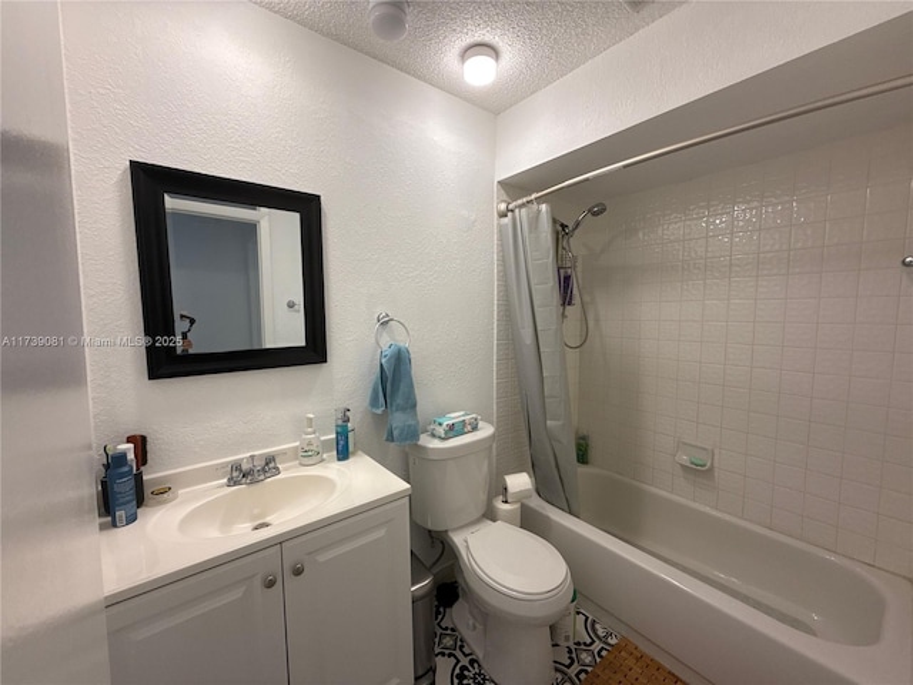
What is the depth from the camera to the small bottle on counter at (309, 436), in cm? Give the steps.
Edge pixels: (311, 413), (310, 465)
True span parallel to the image plane ≈ 18.9 cm
Apparent span = √((311 − 310)² + (465 − 413)²) = 52 px
Focal length ≈ 370 px
Distance = focal length × true span ÷ apparent span = 370 × 18.9 ÷ 52 = 134.5 cm
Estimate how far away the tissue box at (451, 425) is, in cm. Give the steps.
Edge pixels: (429, 430), (479, 419)
True span parallel to the image plane ≈ 21.8 cm
Apparent span = √((479 − 429)² + (430 − 419)²) = 51 px
Distance = focal length × true span ÷ apparent span = 370 × 21.8 ÷ 51 = 158.2 cm
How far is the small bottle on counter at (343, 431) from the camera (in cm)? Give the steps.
Edge pixels: (342, 408), (342, 461)
True span parallel to the image plane ≈ 20.0 cm
Apparent span = 461 − 408 = 53 px
Distance = focal length × true span ÷ apparent span = 370 × 20.0 ÷ 53 = 139.6 cm
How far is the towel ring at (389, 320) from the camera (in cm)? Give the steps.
Edge pixels: (373, 335), (410, 335)
True span parallel to the image plane ≈ 15.4 cm
Apparent span = 410 − 373 = 37 px
Distance = focal length × true span ÷ apparent span = 370 × 15.4 ÷ 37 = 154.0 cm
